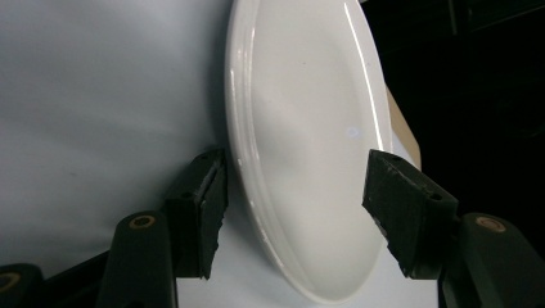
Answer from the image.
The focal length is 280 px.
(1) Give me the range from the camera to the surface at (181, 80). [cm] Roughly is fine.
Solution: 10
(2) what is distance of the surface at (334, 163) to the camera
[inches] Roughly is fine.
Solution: 8
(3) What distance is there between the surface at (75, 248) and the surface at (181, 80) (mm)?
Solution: 62
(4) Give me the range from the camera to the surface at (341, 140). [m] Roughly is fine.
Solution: 0.21
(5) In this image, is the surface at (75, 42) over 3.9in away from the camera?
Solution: No
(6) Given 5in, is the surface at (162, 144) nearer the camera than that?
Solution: Yes
